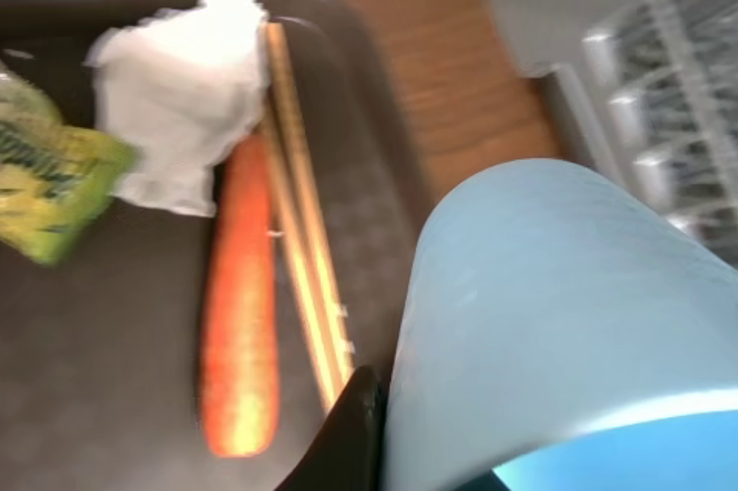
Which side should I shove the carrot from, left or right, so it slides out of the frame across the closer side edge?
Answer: right
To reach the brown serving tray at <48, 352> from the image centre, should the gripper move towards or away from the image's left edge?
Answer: towards
